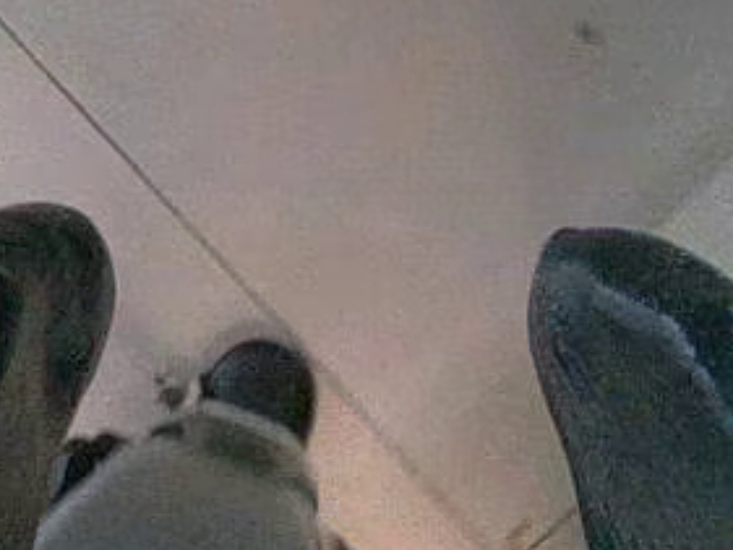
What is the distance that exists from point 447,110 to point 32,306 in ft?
1.856

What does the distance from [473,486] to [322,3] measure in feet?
0.978

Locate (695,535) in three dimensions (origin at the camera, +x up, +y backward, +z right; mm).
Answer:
(-17, -74, 21)

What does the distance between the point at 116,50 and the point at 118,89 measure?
0.024 meters

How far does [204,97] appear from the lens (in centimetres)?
62.1

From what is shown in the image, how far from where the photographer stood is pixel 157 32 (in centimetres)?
61.8

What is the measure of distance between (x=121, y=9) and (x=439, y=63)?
0.635 ft

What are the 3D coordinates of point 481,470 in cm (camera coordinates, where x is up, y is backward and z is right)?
(-11.3, -64.8, 6.5)

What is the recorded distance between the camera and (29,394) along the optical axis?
2.88 inches

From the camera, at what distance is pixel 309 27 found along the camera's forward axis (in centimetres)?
61.6

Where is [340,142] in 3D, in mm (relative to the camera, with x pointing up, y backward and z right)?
(79, -624, -16)

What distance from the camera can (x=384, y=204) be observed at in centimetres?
63.0

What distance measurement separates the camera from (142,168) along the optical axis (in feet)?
2.030

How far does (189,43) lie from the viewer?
0.619m

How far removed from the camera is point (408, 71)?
622 millimetres

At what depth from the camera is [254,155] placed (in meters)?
0.622

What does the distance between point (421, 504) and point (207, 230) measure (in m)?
0.205

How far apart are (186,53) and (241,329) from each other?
0.555ft
